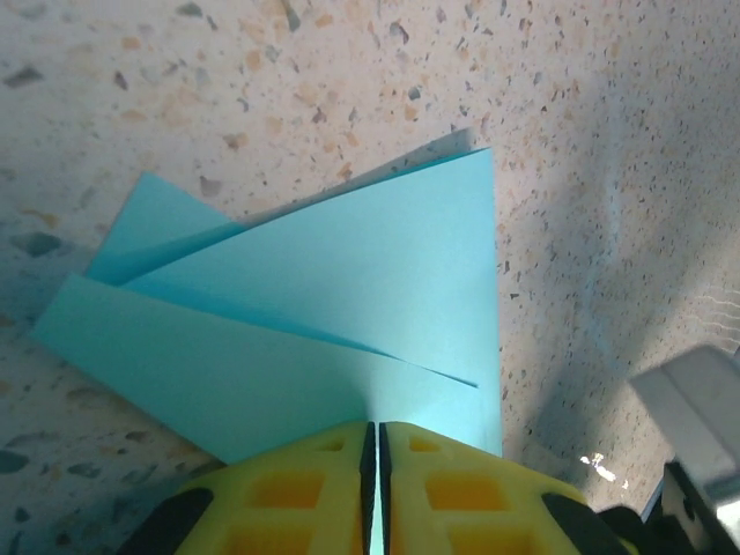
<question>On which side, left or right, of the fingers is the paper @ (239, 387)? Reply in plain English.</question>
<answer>Relative to the gripper, the paper @ (239, 387) is on the left.</answer>
